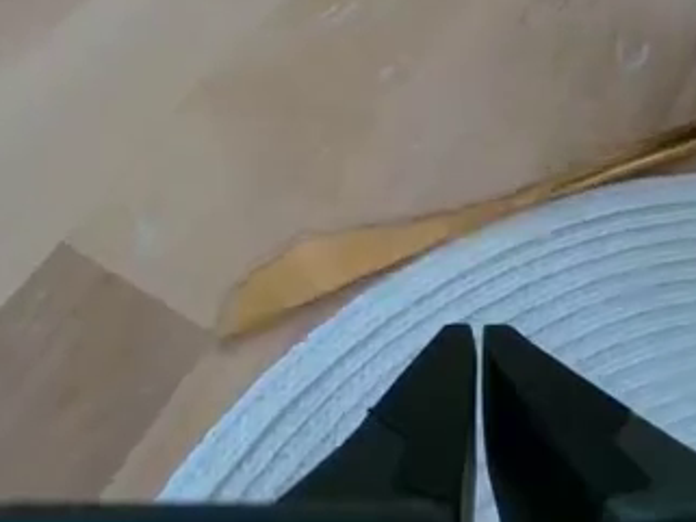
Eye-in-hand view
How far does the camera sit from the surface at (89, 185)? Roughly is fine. 7 inches
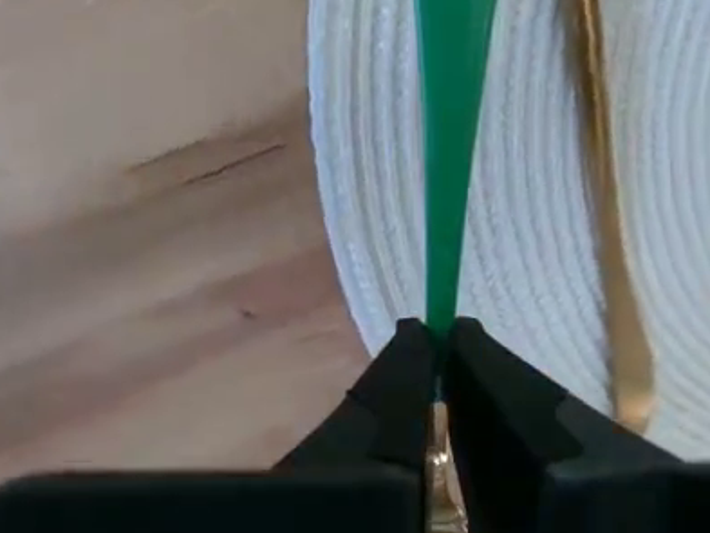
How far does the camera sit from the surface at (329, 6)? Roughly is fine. 5 inches
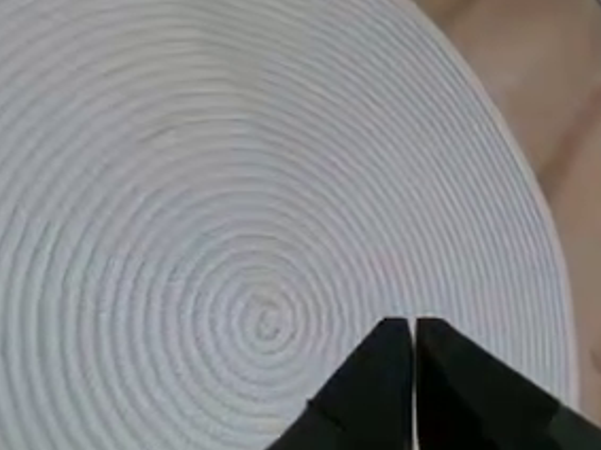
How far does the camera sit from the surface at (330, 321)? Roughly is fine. 11 inches
